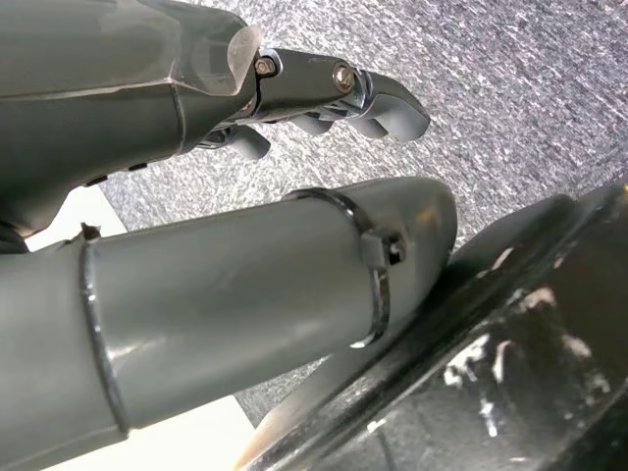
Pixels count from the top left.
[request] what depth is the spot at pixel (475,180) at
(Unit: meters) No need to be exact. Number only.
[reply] 0.65
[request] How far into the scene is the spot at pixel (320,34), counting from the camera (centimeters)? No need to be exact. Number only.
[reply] 76
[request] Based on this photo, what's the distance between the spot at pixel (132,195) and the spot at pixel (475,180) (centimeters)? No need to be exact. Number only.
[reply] 102
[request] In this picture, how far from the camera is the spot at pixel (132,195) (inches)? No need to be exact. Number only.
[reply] 51
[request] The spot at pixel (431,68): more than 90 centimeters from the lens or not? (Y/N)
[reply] N
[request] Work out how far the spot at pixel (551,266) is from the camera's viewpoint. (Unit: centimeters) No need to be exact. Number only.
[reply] 6
